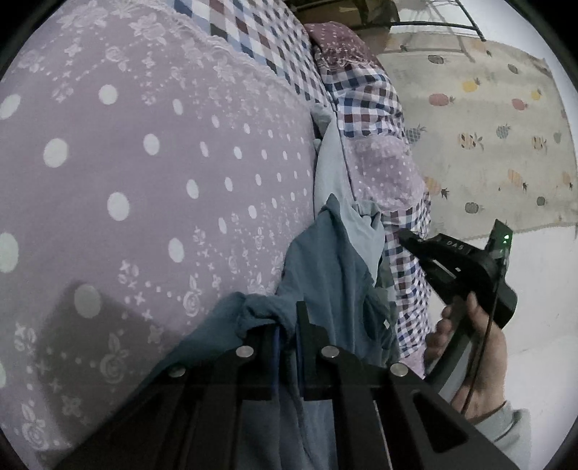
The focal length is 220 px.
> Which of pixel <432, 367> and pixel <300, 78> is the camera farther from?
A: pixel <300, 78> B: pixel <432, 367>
A
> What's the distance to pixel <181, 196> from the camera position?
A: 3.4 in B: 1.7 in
A
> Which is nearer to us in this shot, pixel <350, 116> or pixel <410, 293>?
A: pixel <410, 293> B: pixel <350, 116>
B
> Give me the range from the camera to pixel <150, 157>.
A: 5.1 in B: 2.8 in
B
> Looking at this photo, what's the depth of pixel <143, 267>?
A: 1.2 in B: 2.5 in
B
